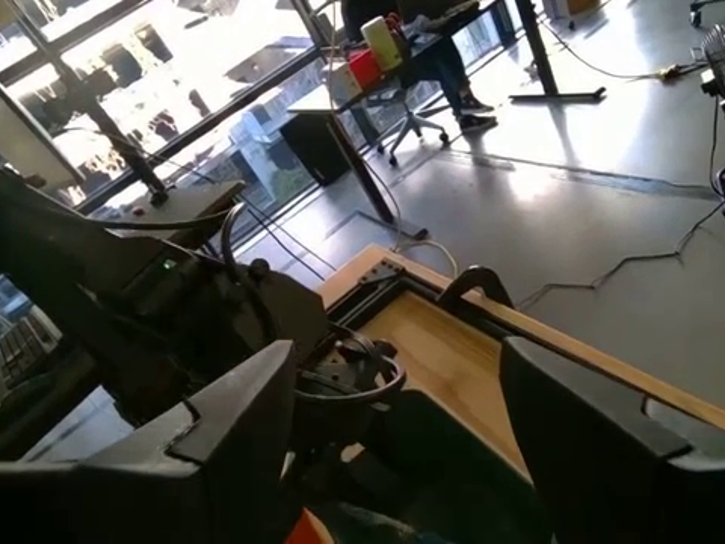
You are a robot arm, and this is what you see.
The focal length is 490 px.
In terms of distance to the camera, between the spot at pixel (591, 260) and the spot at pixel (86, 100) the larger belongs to the spot at pixel (591, 260).
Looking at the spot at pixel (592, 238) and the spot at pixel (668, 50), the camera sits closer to the spot at pixel (592, 238).
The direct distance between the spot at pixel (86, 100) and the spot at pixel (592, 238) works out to 5.9 feet.
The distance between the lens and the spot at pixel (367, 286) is 2.5 feet.
